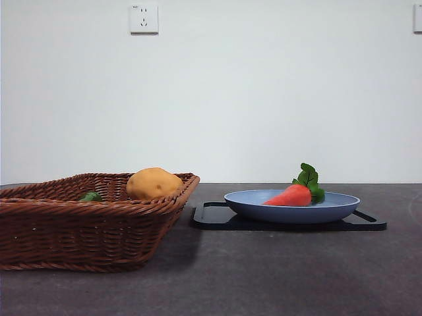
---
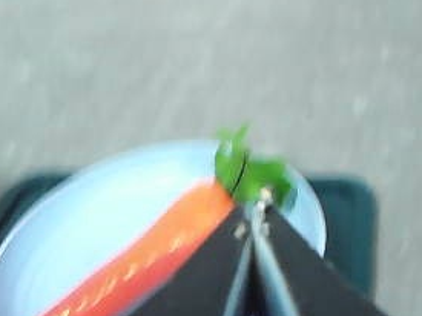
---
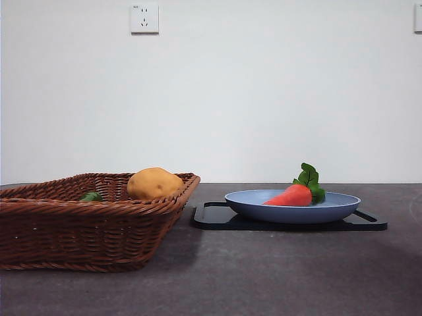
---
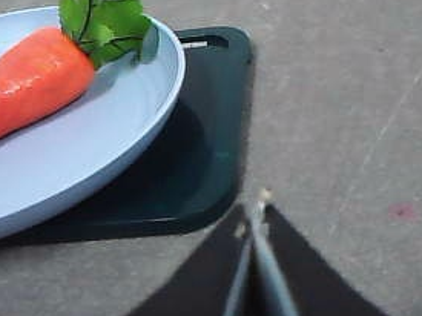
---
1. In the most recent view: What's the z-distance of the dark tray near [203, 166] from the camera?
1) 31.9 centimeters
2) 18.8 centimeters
1
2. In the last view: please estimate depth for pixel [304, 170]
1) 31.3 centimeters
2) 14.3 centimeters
1
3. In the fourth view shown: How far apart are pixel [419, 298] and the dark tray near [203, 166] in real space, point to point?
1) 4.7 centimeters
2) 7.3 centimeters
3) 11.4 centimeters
3
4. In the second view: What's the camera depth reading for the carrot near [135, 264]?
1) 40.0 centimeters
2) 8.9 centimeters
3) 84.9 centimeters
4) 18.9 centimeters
1
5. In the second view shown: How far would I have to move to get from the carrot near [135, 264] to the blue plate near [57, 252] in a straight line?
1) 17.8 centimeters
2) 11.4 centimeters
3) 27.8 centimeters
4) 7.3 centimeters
4
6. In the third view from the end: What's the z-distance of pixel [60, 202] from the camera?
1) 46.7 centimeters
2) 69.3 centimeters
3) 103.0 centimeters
1
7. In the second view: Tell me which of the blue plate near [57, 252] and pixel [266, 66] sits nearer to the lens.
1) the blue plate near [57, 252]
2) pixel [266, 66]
1
